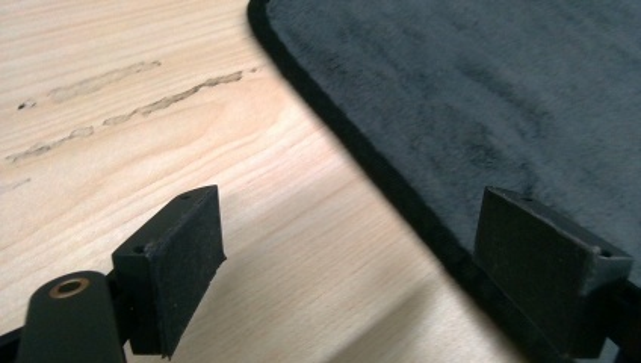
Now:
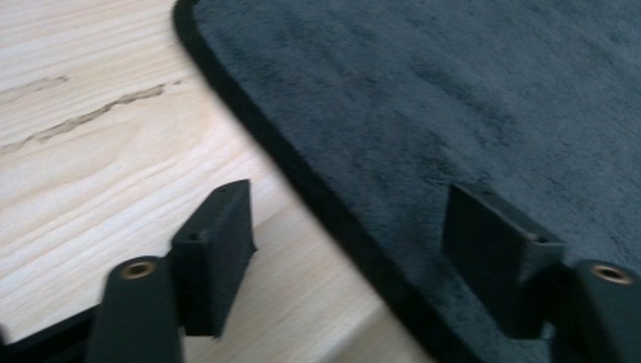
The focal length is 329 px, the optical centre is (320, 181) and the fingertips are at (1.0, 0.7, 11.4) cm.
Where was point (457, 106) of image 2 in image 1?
[499, 102]
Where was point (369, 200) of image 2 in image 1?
[426, 177]
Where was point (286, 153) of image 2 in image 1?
[353, 134]
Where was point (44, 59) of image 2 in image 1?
[139, 46]
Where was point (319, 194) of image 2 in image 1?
[383, 170]
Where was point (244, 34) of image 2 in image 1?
[309, 30]
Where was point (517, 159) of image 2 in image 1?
[554, 150]
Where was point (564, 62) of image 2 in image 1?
[597, 67]
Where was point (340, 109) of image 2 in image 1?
[397, 100]
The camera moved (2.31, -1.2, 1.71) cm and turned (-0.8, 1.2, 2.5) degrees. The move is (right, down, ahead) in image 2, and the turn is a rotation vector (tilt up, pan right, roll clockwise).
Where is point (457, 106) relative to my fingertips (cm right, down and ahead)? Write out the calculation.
Match in image 1: (499, 102)
Lens distortion: small
With the camera's turn undone = (499, 102) rotated by (0.8, -1.2, -2.5) degrees = (487, 90)
Disparity in x = 487 - 457 = 30 px
Pixels from centre = 487 - 320 = 167 px
Depth = (focal length × move right - pixels from centre × move ahead) / disparity = (329 × 2.31 - 167 × 1.71) / 30 = (759.99 - 285.57) / 30 = 474.42 / 30 = 15.8 cm
Right of the camera = (x - centre x) × depth / focal length = (457 - 320) × 15.8 / 329 = 6.6 cm
Down from the camera = (y - centre y) × depth / focal length = (106 - 181) × 15.8 / 329 = -3.6 cm
From the fingertips = (right, down, depth) - fingertips = (6.6, -3.6, 15.8) - (1.0, 0.7, 11.4) = (5.6, -4.3, 4.4) cm
Between the fingers? no
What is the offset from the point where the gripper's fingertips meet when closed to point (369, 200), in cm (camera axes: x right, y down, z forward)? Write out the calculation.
Match in image 1: (426, 177)
Lens distortion: small
With the camera's turn undone = (426, 177) rotated by (0.8, -1.2, -2.5) degrees = (418, 168)
Disparity in x = 418 - 369 = 49 px
Pixels from centre = 418 - 320 = 98 px
Depth = (focal length × move right - pixels from centre × move ahead) / disparity = (329 × 2.31 - 98 × 1.71) / 49 = (759.99 - 167.58) / 49 = 592.41 / 49 = 12.1 cm
Right of the camera = (x - centre x) × depth / focal length = (369 - 320) × 12.1 / 329 = 1.8 cm
Down from the camera = (y - centre y) × depth / focal length = (200 - 181) × 12.1 / 329 = 0.7 cm
From the fingertips = (right, down, depth) - fingertips = (1.8, 0.7, 12.1) - (1.0, 0.7, 11.4) = (0.8, 0.0, 0.7) cm
Between the fingers? maybe
